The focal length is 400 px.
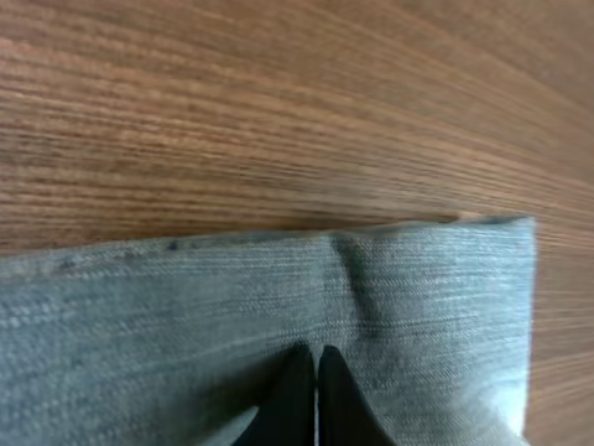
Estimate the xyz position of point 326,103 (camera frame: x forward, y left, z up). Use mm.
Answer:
(124, -9, 37)

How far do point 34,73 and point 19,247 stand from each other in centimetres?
3.6

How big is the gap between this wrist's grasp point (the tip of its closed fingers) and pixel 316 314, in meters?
0.022

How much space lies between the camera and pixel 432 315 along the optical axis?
13.1 centimetres

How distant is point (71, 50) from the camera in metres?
0.091

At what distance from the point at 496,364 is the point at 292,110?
0.399 feet

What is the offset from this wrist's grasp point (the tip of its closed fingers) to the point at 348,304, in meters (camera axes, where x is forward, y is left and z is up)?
(0.025, -0.011, 0.010)

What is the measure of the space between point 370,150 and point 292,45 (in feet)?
0.133

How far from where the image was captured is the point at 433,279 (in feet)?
0.433

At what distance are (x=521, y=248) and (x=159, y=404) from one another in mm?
147

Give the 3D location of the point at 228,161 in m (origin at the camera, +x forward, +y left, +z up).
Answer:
(0.108, 0.018, 0.016)

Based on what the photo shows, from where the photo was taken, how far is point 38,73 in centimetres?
8.8

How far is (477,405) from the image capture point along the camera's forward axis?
0.141 meters

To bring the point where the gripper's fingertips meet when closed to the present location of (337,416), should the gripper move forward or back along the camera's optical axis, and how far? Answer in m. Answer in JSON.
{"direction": "back", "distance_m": 0.032}

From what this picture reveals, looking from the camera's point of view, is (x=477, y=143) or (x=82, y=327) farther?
(x=477, y=143)

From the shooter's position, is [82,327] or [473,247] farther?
[473,247]

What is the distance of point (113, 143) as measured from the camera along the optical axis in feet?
0.309

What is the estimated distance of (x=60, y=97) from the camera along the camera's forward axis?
8.9 centimetres

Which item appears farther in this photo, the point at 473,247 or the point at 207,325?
the point at 473,247

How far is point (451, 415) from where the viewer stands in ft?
0.438

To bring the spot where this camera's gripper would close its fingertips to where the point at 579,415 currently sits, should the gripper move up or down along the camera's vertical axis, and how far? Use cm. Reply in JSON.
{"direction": "down", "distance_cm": 6.4}

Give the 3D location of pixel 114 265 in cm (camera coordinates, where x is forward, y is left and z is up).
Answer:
(9.1, 4.0, -0.9)

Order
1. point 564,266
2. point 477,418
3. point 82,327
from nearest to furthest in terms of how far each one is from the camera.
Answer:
point 82,327
point 477,418
point 564,266

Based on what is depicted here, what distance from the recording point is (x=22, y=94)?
0.283 ft

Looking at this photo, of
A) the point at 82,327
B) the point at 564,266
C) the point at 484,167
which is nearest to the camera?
the point at 82,327

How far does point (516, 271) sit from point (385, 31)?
0.354 feet
